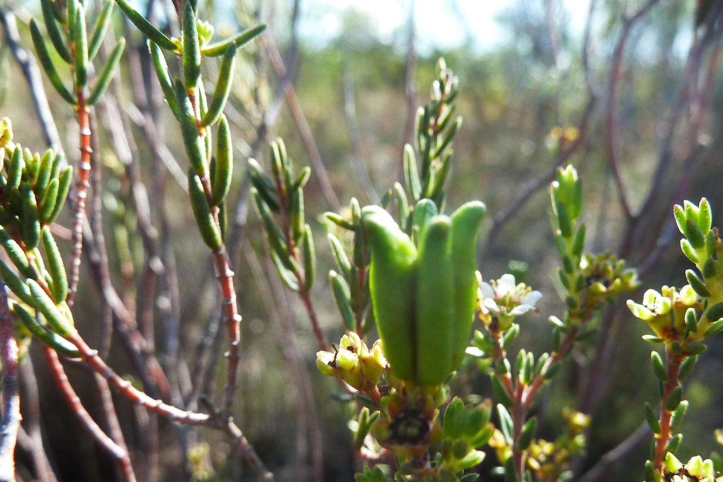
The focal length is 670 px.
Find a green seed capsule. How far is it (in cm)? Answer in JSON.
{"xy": [392, 289], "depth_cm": 5.0}
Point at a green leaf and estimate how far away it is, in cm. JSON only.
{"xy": [222, 162], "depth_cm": 6.4}
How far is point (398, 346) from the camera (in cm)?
5.2
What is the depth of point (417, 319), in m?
0.050
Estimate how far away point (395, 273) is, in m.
0.050
